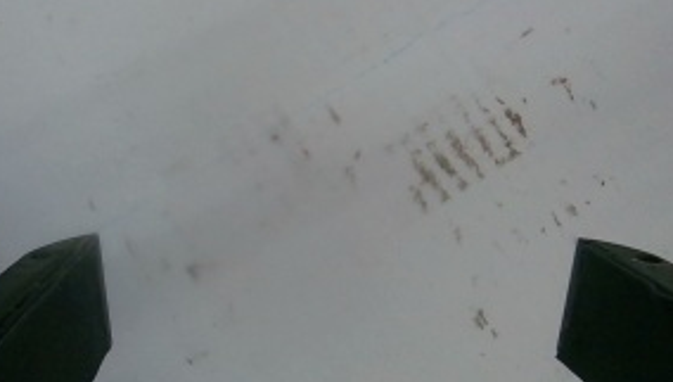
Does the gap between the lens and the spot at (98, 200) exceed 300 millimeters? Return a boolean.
False

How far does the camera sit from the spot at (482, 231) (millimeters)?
~268 millimeters

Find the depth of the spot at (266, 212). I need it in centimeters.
~24.8 centimeters

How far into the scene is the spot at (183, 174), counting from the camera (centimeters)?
~24.2 centimeters

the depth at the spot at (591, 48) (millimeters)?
~291 millimeters

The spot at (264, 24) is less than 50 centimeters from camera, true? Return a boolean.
True

